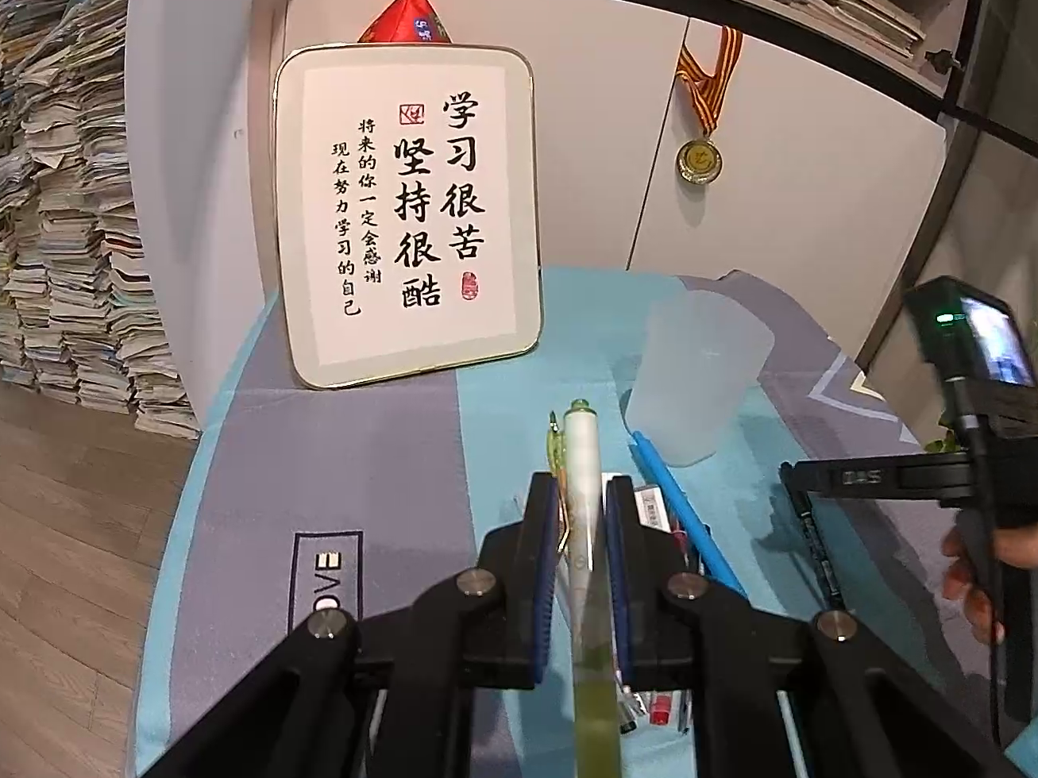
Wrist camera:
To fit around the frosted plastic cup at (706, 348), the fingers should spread 6.9 cm.
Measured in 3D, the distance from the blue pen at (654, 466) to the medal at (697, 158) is 48.3 cm.
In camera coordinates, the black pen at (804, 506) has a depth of 30.6 cm.
